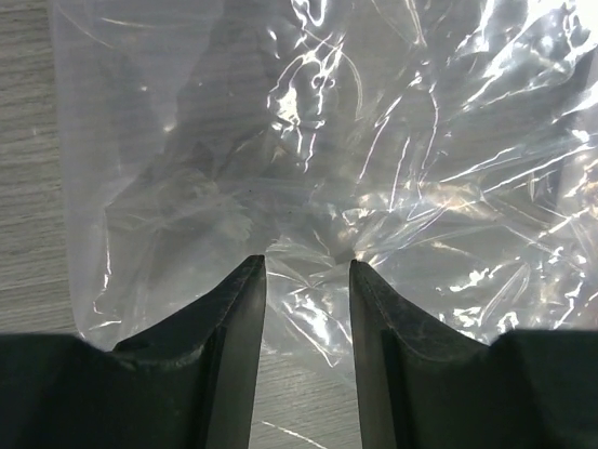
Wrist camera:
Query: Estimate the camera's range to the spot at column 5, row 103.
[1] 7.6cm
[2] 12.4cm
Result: 2
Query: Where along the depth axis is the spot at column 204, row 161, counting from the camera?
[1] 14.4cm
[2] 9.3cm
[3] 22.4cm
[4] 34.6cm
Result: 1
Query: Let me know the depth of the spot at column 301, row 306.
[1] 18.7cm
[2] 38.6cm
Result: 1
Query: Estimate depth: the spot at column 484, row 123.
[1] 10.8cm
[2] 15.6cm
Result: 2
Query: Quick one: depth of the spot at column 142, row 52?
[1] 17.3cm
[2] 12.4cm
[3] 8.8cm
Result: 2
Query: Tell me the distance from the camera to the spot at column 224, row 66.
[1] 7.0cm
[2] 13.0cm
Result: 2
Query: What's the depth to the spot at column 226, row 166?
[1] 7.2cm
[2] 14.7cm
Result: 2
